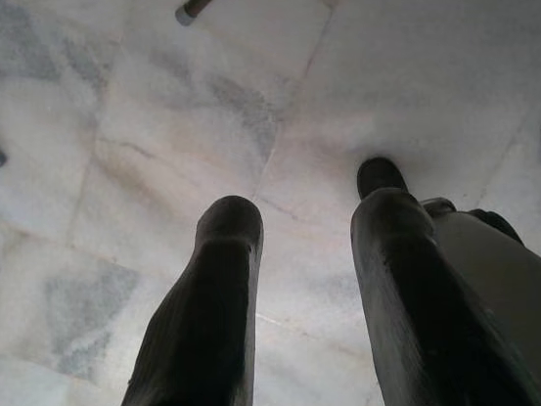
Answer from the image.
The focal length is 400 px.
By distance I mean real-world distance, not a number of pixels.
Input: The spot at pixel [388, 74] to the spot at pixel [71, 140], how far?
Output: 19.5 inches
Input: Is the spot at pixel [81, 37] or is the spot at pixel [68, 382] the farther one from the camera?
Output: the spot at pixel [68, 382]
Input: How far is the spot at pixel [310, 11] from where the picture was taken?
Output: 21.9 inches
